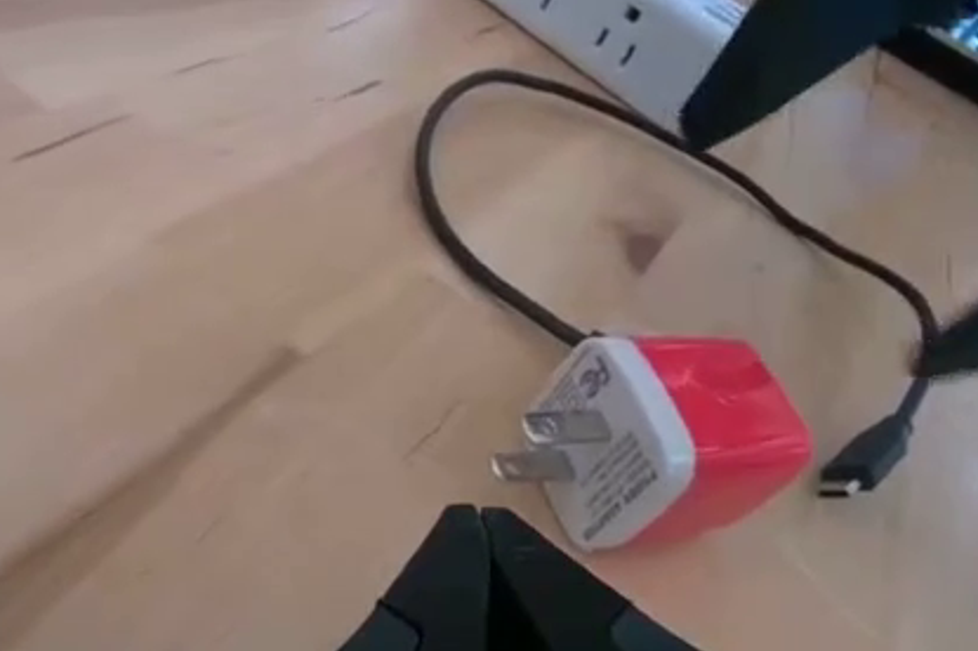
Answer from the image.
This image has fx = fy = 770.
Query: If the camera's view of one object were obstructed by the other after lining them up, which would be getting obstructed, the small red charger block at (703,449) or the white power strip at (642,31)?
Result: the white power strip
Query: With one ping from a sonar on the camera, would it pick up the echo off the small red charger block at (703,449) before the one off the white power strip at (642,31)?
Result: yes
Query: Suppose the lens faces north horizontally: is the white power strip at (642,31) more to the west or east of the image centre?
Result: east
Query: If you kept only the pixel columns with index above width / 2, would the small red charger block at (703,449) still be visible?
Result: yes
